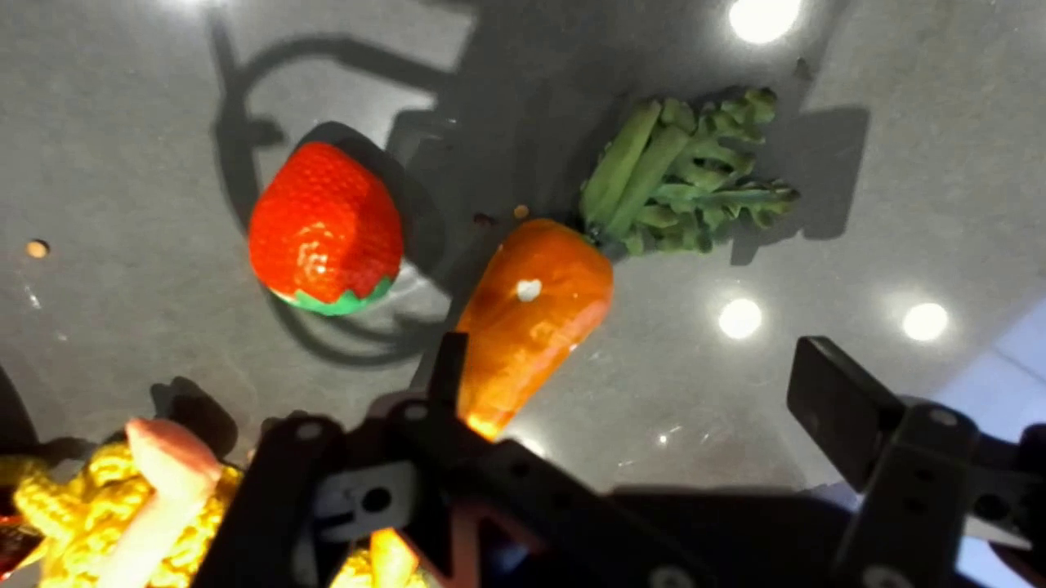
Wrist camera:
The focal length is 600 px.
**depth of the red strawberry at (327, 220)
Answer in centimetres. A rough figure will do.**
about 17 centimetres

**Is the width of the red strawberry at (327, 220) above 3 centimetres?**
yes

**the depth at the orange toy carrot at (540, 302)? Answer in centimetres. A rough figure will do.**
about 18 centimetres

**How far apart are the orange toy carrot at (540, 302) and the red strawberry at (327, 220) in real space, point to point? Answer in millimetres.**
about 65 millimetres

